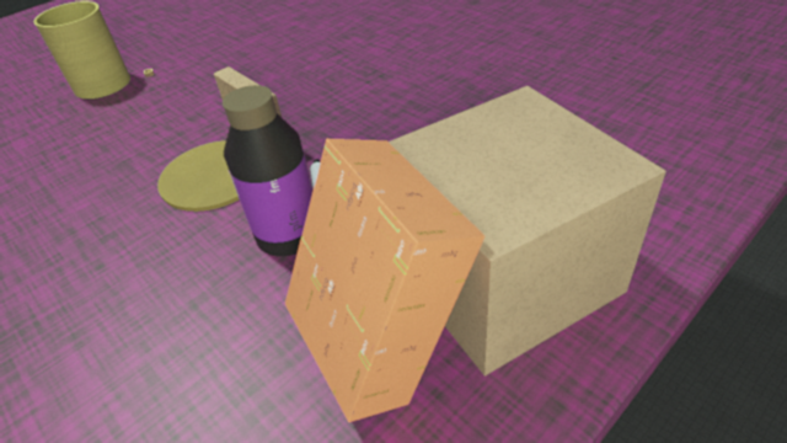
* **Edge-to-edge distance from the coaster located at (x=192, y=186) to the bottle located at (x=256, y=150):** 37 millimeters
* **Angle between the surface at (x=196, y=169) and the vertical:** 90°
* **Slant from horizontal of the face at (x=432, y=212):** 25°
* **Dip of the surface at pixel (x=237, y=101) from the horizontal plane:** 0°
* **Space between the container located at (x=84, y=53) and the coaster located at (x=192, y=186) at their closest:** 175 millimeters
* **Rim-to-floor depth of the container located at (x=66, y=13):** 74 millimeters
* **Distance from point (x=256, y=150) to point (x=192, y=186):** 147 millimeters
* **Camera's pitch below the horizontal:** 43°
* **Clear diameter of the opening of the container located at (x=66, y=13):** 58 millimeters
